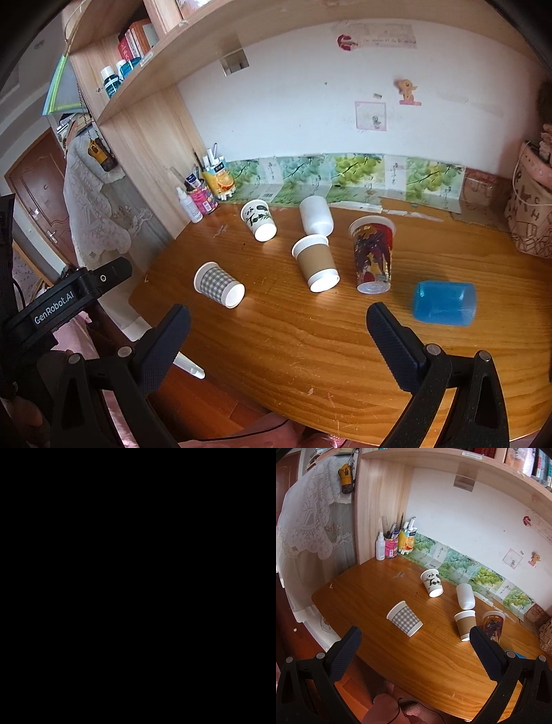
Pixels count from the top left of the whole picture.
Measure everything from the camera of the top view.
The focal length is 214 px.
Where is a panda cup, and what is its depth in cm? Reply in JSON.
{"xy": [259, 221], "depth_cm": 47.9}
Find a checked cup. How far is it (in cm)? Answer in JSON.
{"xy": [219, 285], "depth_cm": 38.0}
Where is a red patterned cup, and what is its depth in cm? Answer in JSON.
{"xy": [373, 254], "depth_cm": 31.5}
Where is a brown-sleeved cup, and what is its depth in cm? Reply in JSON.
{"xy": [316, 264], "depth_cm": 34.9}
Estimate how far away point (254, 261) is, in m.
0.47
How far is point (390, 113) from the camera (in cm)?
35.7
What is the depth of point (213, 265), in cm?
42.0
